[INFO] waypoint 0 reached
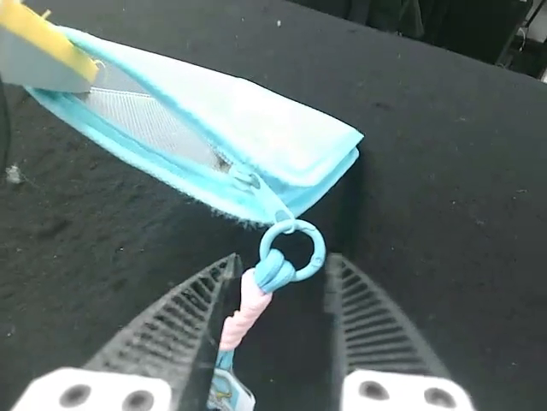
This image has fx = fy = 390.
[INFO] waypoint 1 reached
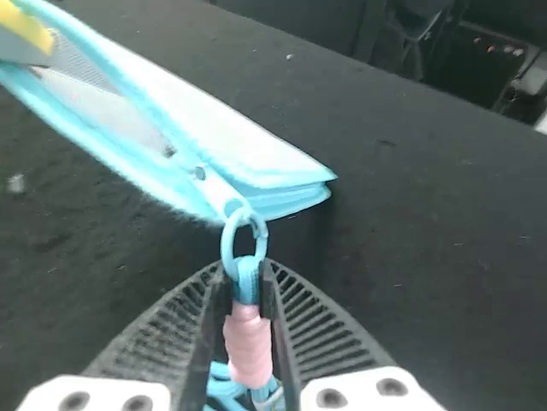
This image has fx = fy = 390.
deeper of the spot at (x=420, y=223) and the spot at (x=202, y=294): the spot at (x=420, y=223)
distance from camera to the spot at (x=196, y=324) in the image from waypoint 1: 9.9 cm
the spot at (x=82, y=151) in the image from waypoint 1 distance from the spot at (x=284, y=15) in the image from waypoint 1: 50.9 cm
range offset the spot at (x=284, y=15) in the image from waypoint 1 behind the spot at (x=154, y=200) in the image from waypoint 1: 40.9 cm
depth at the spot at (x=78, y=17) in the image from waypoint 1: 45.1 cm
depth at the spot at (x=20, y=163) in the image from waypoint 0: 29.6 cm
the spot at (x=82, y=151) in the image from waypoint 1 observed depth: 30.7 cm
